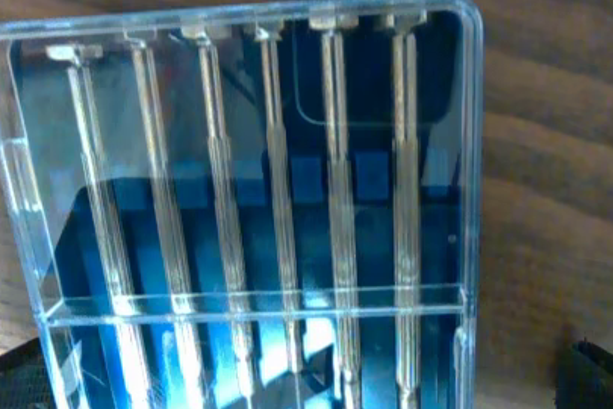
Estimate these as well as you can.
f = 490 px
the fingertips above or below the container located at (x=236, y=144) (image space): Below
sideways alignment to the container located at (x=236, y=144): 1.3 cm left
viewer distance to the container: 8.3 cm
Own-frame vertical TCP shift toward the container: Up
